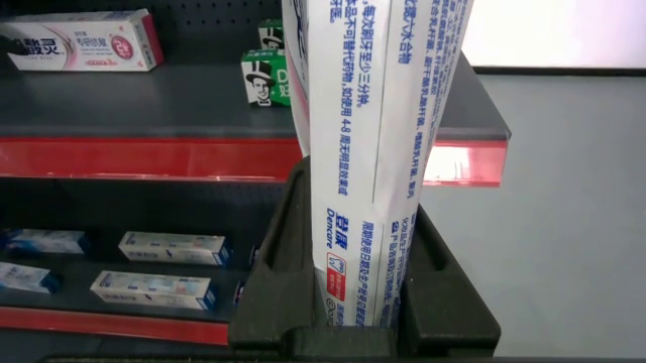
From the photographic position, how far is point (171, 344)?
656mm

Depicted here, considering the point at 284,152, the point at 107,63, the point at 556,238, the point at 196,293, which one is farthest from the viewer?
the point at 556,238

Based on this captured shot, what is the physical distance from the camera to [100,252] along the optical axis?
728 millimetres

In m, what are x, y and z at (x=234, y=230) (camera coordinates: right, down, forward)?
(-0.197, 0.110, 0.736)

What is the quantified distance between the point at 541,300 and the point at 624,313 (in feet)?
0.775

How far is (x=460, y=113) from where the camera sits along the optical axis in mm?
313

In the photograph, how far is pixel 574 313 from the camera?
104.6 cm

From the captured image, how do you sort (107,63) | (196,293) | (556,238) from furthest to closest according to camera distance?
(556,238), (196,293), (107,63)

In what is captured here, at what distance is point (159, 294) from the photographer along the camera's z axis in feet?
1.975

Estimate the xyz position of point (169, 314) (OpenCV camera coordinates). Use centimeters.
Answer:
(-29.1, 25.2, 62.2)

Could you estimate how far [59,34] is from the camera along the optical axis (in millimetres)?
418

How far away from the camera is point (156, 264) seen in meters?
0.700

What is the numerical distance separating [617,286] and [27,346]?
5.358 feet

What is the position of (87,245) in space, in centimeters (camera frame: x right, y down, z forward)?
(-53.4, 14.5, 74.1)

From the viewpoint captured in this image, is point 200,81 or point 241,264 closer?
point 200,81

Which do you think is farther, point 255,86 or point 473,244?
point 473,244

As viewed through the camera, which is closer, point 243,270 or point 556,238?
point 243,270

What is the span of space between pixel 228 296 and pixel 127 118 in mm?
417

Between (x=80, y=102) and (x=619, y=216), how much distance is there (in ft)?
5.519

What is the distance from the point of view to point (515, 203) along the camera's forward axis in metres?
1.317

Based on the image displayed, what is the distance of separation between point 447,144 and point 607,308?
1180 millimetres

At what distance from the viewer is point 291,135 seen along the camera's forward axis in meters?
0.303

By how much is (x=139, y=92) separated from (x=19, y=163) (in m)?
0.142
